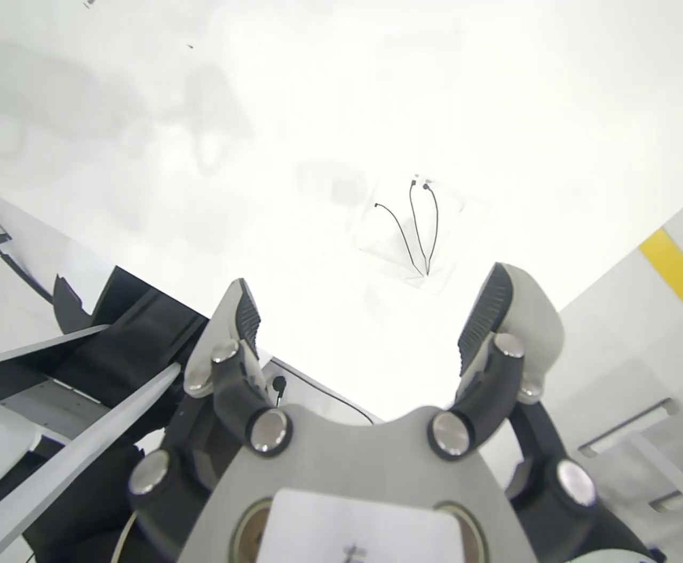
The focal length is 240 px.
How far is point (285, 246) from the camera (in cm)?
25.3
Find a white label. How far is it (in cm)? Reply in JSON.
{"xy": [309, 527], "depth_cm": 4.5}
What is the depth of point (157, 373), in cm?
61.8
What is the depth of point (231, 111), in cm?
21.2
